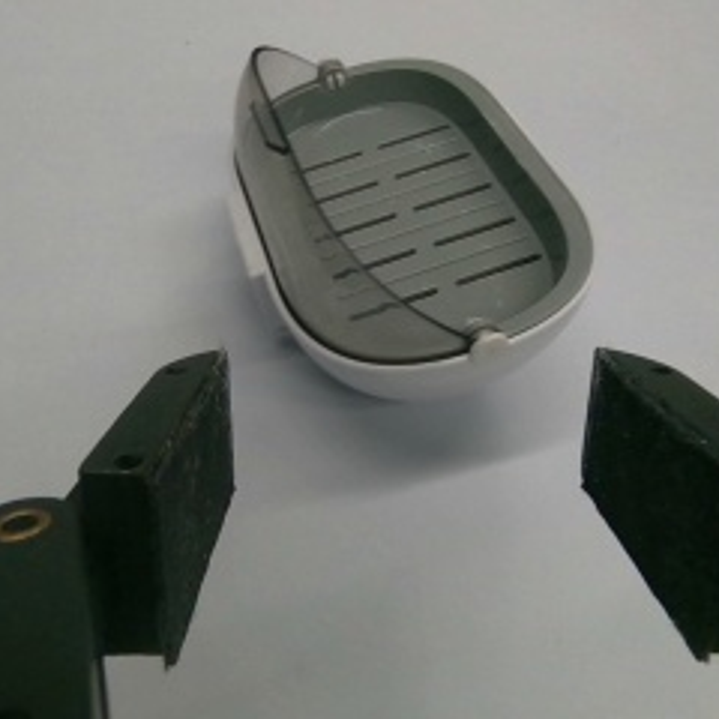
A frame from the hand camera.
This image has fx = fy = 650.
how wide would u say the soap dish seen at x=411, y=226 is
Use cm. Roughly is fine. About 10 cm
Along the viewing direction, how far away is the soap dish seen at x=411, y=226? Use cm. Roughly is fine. About 20 cm
